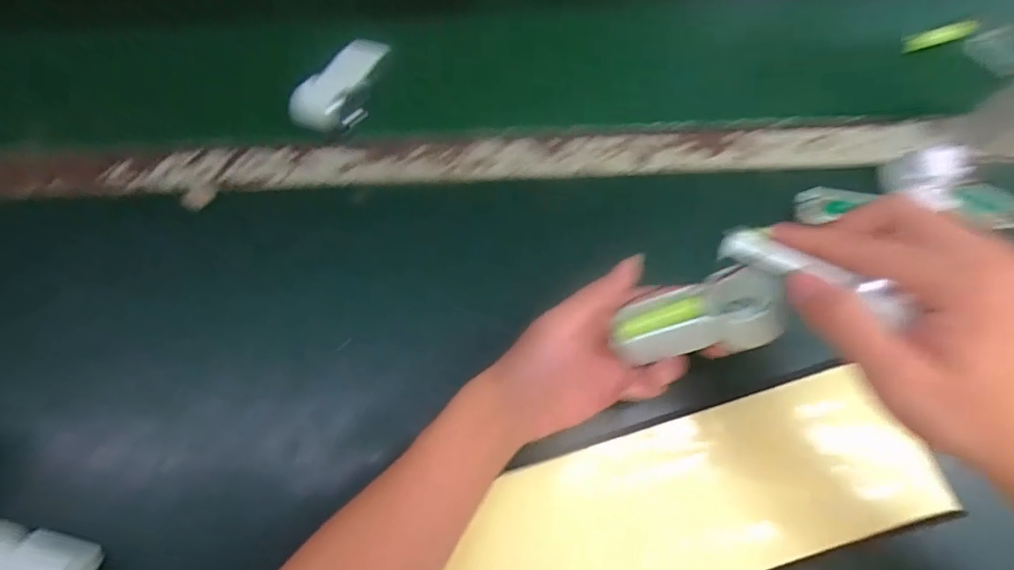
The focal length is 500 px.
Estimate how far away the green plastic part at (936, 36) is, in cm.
47.7
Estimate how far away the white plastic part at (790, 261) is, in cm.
25.2
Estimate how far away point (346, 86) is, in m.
0.448
